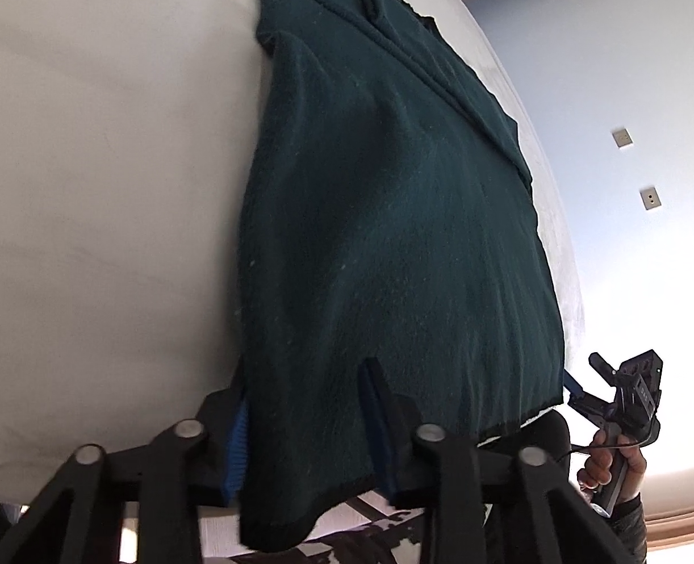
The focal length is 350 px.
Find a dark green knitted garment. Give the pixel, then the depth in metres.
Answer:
(396, 201), 0.175 metres

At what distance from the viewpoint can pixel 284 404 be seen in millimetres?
99

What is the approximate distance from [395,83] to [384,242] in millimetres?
150

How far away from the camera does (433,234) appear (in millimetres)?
203

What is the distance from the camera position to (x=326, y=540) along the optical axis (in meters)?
0.20

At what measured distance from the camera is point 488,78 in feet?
2.08

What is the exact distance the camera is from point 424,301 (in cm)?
17.7

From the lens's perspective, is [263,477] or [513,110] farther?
[513,110]

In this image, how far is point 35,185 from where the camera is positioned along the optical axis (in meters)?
0.07

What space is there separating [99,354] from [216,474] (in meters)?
0.05

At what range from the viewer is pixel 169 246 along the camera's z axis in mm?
97

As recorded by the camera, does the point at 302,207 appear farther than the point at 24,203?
Yes

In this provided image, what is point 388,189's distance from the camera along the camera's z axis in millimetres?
172

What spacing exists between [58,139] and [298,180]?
0.310ft

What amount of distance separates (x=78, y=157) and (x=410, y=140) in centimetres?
18.1

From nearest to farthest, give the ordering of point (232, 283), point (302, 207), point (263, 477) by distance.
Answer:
point (263, 477)
point (232, 283)
point (302, 207)

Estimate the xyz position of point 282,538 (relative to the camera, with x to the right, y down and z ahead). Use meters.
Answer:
(-0.017, 0.077, 0.083)

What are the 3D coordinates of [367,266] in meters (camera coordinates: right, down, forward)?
(0.009, -0.007, 0.151)
